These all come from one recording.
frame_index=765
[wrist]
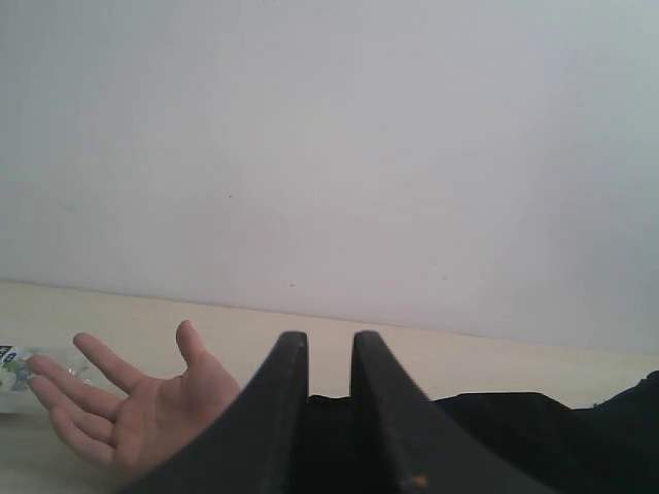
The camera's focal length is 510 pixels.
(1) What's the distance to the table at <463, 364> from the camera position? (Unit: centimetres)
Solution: Looks like 63.6 cm.
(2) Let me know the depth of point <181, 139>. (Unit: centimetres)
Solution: Looks like 68.6 cm.
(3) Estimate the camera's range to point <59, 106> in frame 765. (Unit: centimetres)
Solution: 69.4 cm from the camera.
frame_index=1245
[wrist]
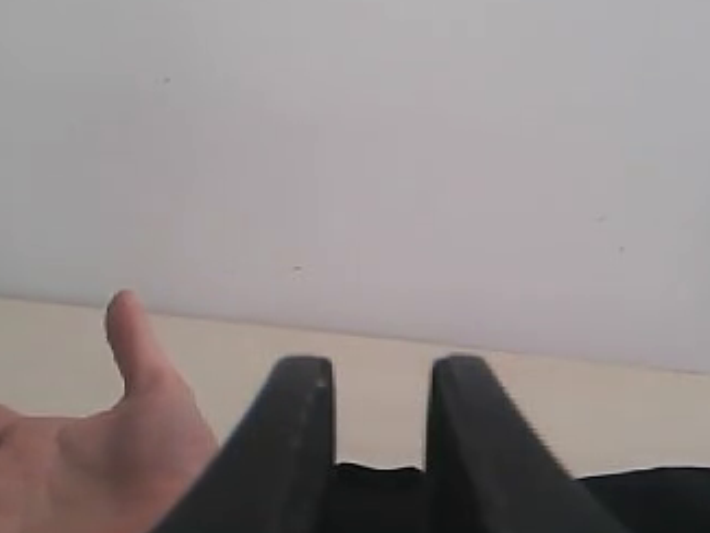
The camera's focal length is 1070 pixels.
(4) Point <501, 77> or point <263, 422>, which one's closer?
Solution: Point <263, 422> is the nearer one.
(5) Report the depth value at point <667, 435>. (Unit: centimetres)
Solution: Looks like 64.6 cm.
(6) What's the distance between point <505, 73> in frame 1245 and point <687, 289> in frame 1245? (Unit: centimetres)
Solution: Just about 18.5 cm.
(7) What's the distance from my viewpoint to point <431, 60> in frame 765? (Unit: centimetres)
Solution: 61.9 cm, roughly.
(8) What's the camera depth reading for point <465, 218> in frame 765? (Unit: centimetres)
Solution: The camera is 67.0 cm from point <465, 218> in frame 765.
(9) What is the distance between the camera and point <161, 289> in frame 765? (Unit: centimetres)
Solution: Approximately 75.5 cm.
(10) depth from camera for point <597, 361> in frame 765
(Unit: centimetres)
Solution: Close to 67.4 cm.
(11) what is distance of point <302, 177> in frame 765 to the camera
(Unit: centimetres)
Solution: That's 68.0 cm.
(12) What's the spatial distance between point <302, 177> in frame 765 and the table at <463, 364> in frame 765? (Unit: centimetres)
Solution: That's roughly 31.7 cm.
